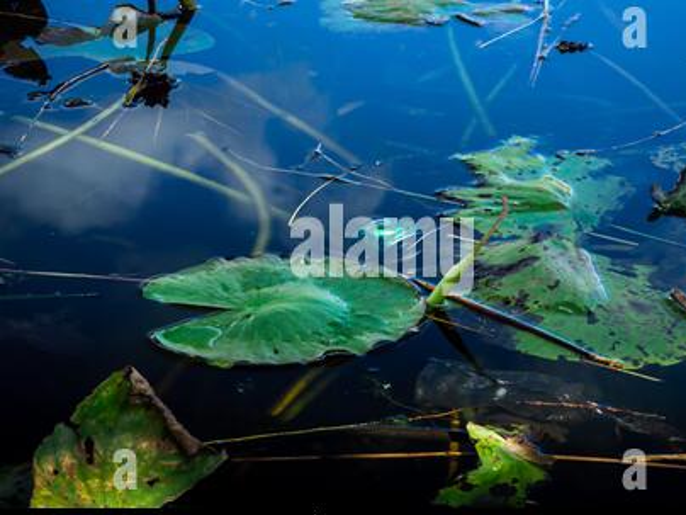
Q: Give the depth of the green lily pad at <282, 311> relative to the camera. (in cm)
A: 93.0 centimeters
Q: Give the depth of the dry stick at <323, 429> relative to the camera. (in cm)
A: 85.8 centimeters
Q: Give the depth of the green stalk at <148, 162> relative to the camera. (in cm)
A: 122.2 centimeters
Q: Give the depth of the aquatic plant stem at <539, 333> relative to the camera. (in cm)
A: 96.1 centimeters
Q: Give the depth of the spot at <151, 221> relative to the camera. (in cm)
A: 110.3 centimeters
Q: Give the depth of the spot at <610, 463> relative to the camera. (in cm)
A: 84.3 centimeters
